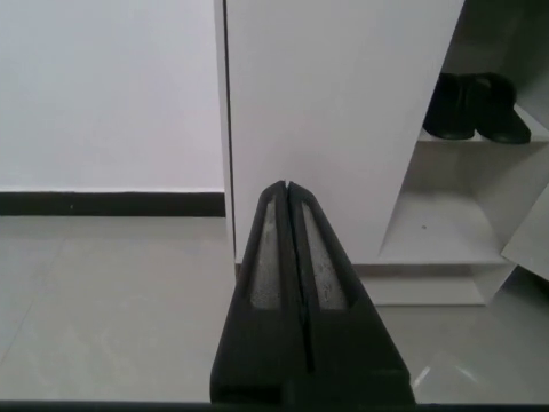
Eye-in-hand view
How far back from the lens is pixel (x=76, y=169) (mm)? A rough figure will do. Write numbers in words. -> Seven hundred five millimetres.
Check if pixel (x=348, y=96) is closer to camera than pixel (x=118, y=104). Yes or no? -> Yes.
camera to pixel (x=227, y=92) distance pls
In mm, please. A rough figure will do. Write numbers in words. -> Three hundred eighty-five millimetres.
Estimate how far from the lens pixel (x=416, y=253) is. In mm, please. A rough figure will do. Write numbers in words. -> Five hundred ninety-eight millimetres.
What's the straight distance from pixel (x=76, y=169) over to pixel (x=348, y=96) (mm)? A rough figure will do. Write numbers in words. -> Five hundred fifty-seven millimetres.
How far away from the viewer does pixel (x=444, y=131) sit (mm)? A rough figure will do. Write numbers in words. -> Five hundred millimetres.
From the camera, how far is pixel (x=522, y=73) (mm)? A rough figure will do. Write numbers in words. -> Five hundred sixty-three millimetres.
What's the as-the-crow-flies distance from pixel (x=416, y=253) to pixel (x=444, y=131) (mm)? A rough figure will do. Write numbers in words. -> One hundred ninety-nine millimetres.
